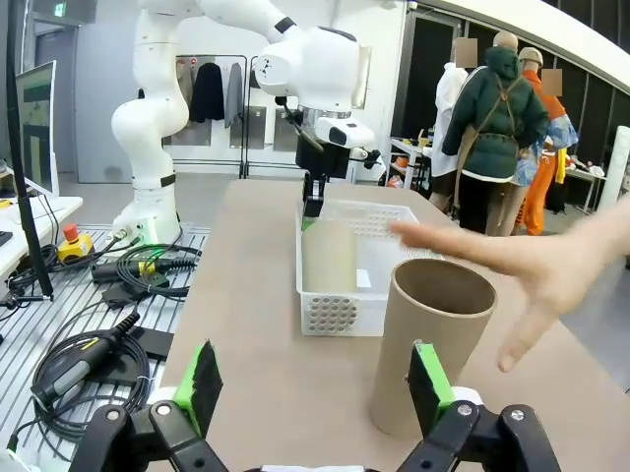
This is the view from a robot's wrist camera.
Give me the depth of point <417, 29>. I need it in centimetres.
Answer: 364.1 cm
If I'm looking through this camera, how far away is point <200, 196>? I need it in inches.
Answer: 127.0 in
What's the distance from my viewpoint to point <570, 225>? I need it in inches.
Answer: 153.2 in
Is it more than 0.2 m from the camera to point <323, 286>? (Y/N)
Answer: Y
